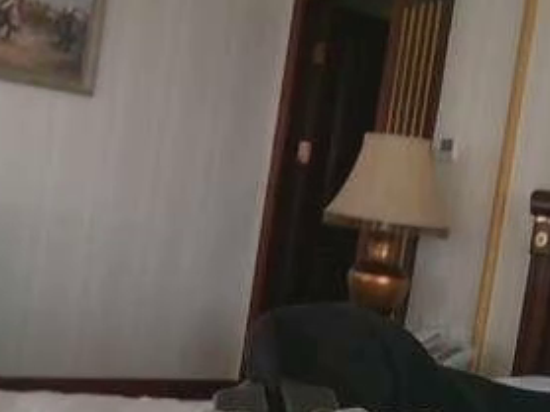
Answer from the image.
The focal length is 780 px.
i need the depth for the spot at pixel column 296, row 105 147.2 in.
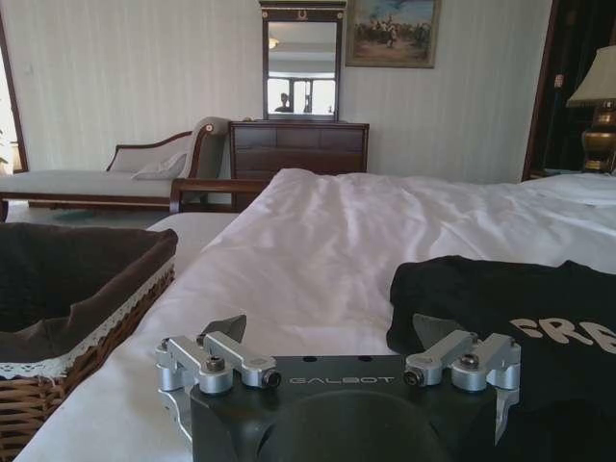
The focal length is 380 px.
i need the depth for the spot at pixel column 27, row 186 113.7 in.
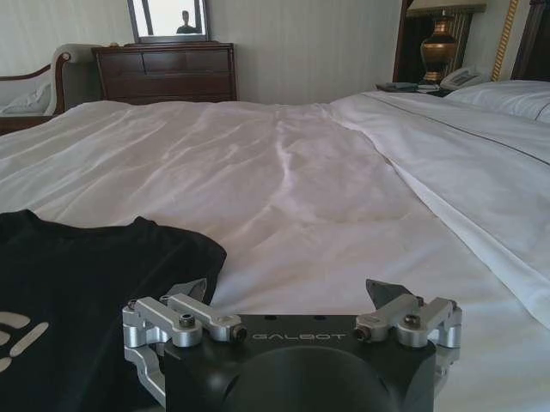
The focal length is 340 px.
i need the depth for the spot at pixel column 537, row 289 12.3 in.
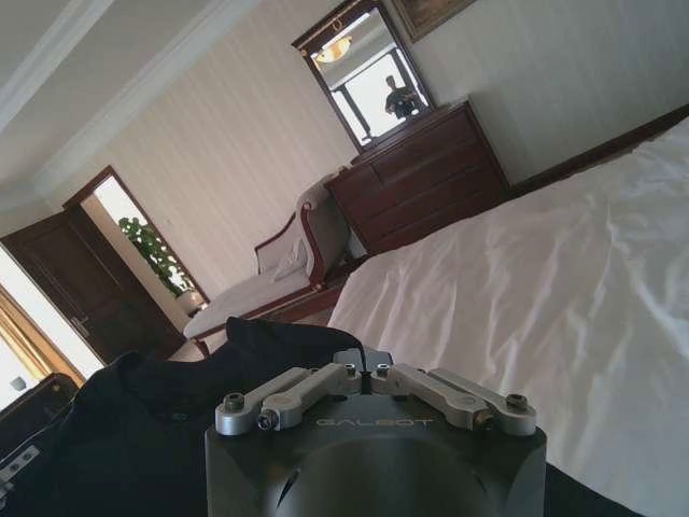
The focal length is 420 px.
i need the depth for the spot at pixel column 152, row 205 161.9 in.
